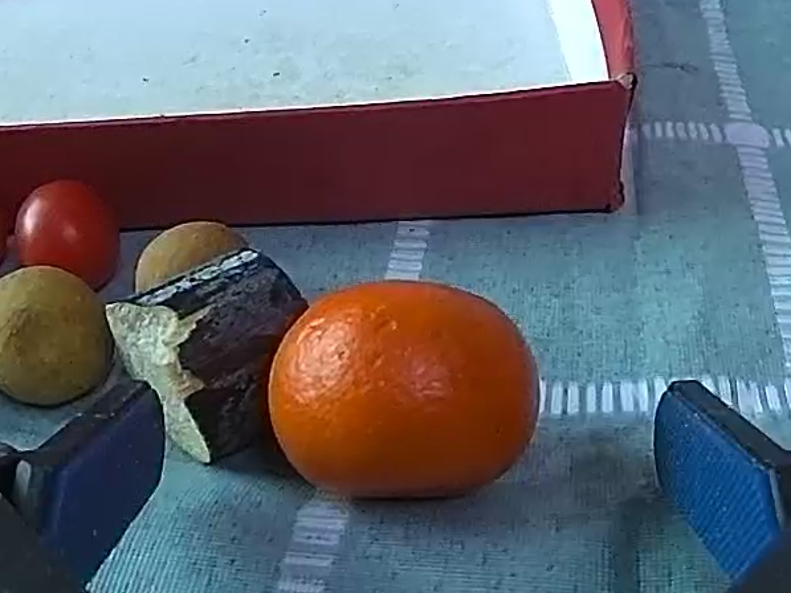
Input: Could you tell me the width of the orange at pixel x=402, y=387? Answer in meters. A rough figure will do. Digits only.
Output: 0.04
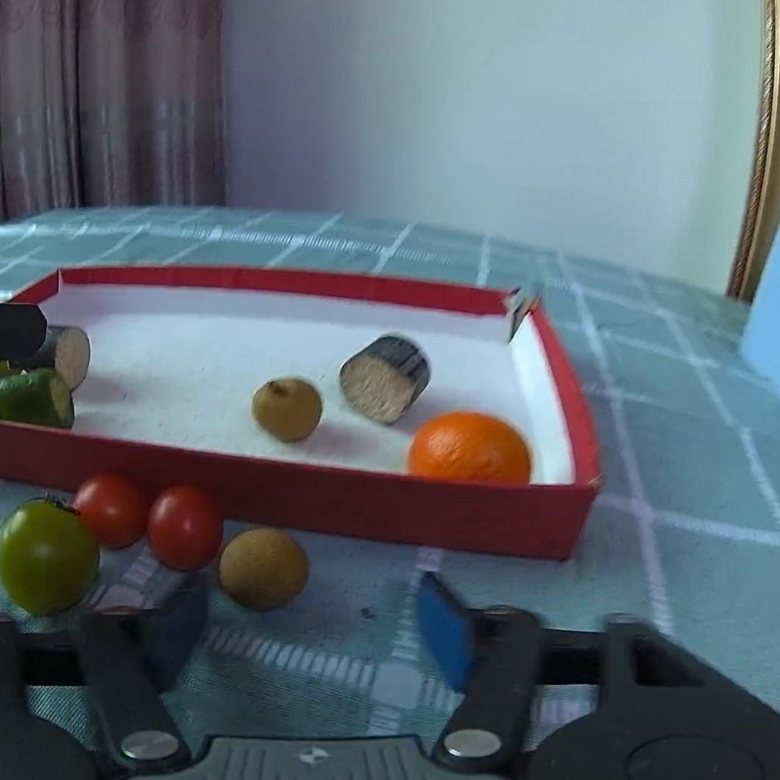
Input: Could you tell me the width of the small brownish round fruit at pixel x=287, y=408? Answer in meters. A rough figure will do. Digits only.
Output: 0.03
